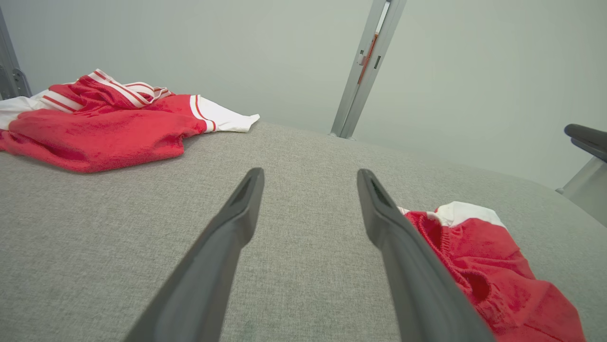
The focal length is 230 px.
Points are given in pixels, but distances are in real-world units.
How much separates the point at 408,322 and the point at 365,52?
695mm

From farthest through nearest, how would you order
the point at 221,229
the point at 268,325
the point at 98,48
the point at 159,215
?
the point at 98,48 > the point at 159,215 > the point at 268,325 > the point at 221,229

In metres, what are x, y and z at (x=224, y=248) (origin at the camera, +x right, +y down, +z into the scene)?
(-0.023, 0.026, 0.069)

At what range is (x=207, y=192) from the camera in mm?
245

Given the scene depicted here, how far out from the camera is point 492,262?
0.719 ft

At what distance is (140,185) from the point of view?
234mm

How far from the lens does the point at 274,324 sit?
0.16 meters

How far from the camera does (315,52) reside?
0.64m

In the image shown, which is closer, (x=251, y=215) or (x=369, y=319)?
(x=251, y=215)

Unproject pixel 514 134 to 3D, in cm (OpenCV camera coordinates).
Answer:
(74.1, -9.8, 77.8)

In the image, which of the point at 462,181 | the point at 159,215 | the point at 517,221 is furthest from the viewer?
the point at 462,181

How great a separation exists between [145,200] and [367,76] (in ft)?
2.10

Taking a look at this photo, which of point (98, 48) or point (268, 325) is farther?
point (98, 48)

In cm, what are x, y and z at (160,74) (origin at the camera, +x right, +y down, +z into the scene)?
(-41.7, -25.9, 66.7)

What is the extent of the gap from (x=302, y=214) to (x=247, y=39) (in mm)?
558

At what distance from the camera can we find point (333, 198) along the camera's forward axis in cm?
28.2

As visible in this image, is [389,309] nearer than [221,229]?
No

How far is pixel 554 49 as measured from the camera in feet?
2.06

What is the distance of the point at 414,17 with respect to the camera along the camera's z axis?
1.944ft

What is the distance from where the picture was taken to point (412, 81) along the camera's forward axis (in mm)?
683

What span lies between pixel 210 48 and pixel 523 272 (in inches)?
30.08

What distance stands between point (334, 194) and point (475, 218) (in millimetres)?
156

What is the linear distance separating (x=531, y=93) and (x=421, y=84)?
0.37 meters
